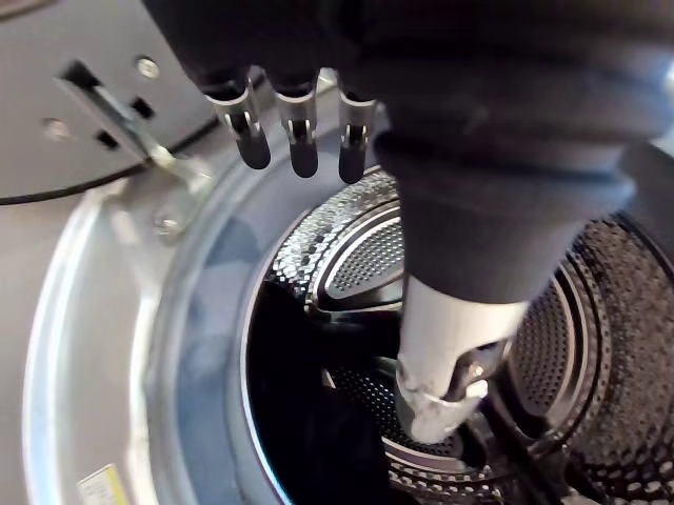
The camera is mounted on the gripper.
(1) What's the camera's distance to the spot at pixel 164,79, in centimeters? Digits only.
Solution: 12.8
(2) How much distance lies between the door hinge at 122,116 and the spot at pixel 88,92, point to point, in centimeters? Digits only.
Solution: 1.3
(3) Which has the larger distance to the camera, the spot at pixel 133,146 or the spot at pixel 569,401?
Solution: spot at pixel 569,401
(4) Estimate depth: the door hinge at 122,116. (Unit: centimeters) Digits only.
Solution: 13.4
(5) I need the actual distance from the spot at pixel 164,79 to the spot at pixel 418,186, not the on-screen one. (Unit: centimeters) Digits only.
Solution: 13.3
